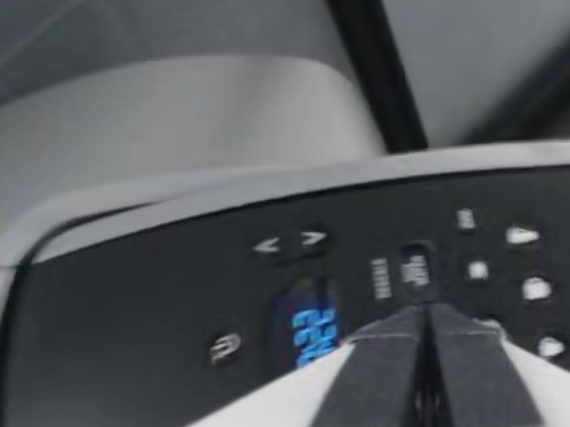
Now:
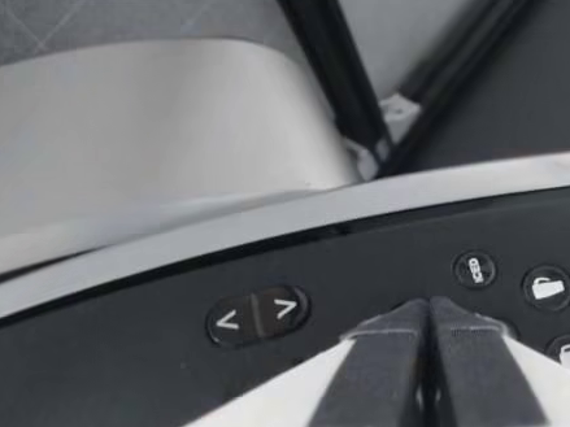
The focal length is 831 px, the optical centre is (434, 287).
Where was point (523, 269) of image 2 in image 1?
[506, 221]
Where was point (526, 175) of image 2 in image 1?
[516, 155]
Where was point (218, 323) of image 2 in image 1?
[261, 247]
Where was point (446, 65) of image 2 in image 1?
[497, 139]
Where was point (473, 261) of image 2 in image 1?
[465, 213]
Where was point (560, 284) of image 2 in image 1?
[535, 234]
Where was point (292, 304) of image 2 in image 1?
[320, 236]
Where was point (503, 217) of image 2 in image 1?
[493, 183]
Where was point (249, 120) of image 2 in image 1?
[305, 116]
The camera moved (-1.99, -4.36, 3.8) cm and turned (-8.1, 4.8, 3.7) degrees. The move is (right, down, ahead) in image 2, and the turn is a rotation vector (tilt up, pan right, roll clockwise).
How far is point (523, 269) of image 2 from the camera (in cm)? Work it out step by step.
In image 1: (506, 221)
Lens distortion: small
Corrected for the turn = (506, 221) rotated by (8.1, -4.8, -3.7) degrees = (429, 99)
Parallax in y = 99 - 269 = -170 px
Pixels from centre = 99 - 287 = -188 px
Depth = (focal length × move down - pixels from centre × move ahead) / parallax = (831 × (-4.36) - (-188) × 3.8) / (-170) = (-3623.16 - (-714.4)) / (-170) = -2908.76 / (-170) = 17.1 cm
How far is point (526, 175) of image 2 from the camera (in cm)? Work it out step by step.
In image 1: (516, 155)
Lens distortion: small
Corrected for the turn = (516, 155) rotated by (8.1, -4.8, -3.7) degrees = (435, 29)
Parallax in y = 29 - 175 = -146 px
Pixels from centre = 29 - 287 = -258 px
Depth = (focal length × move down - pixels from centre × move ahead) / parallax = (831 × (-4.36) - (-258) × 3.8) / (-146) = (-3623.16 - (-980.4)) / (-146) = -2642.76 / (-146) = 18.1 cm
